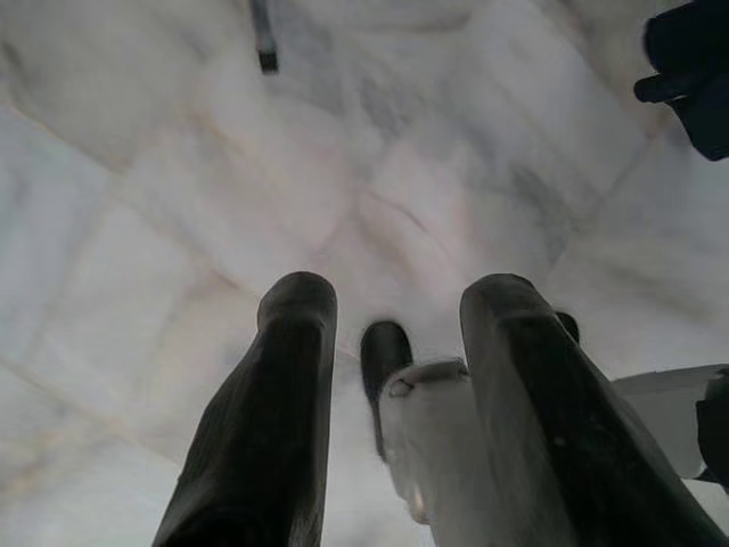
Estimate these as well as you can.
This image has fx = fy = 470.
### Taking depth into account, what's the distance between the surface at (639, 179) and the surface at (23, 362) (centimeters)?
88.2 centimeters

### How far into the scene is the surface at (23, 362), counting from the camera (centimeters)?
60.9 centimeters

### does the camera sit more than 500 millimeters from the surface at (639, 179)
yes

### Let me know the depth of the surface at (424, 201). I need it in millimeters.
632 millimeters

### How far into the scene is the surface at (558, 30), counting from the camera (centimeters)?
64.4 centimeters

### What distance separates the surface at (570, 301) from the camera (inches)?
25.2 inches

